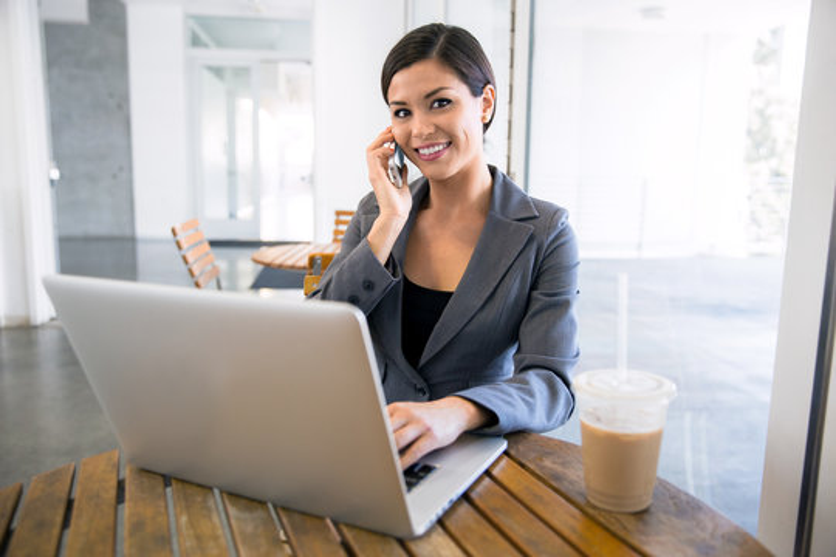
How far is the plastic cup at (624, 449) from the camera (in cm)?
74.2
